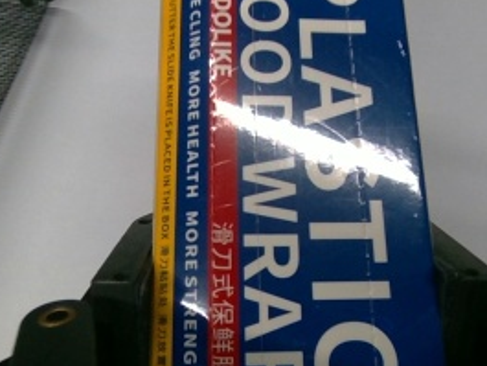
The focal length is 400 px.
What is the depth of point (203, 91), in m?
0.085
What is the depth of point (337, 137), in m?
0.082
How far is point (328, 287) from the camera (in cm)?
7.5
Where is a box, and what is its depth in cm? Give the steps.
Location: (296, 337)
Edge pixels: (155, 209), (425, 209)
Span in the image = 425 − 155 = 270 px
True span ≈ 5.4 cm
Distance = focal length × true span / span in the image = 400 × 5.4 / 270 = 8.0 cm
